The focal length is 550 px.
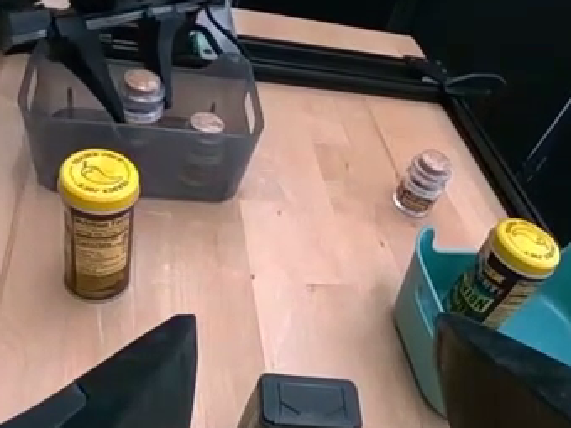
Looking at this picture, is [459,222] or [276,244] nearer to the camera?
[276,244]

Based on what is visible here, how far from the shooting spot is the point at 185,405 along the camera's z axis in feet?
0.301

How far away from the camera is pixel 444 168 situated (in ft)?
1.742

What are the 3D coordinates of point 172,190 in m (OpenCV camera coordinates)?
(-0.101, -0.021, 0.480)

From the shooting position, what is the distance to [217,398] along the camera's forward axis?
0.363 meters

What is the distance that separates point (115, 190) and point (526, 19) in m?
1.316

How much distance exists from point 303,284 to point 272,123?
0.749 feet

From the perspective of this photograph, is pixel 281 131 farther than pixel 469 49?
No

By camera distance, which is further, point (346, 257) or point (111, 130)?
point (346, 257)

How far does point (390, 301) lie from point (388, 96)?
1.125ft

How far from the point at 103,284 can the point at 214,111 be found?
0.246 meters

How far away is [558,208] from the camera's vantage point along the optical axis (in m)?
1.812

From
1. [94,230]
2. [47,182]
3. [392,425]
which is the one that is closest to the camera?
[94,230]

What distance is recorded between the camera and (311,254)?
1.588 feet

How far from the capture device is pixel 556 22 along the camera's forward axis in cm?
136.5

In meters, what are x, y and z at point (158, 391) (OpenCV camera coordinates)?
(-0.018, 0.026, 0.077)

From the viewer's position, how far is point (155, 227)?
45.9cm

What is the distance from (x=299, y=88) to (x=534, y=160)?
1.207 metres

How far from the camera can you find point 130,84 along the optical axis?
0.446m

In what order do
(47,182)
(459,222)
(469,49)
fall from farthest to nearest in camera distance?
(469,49) → (459,222) → (47,182)

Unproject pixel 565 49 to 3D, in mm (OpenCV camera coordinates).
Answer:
(703, -413, 1414)

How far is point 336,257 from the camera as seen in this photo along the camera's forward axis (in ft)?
1.603

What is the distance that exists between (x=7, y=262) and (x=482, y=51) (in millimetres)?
1310
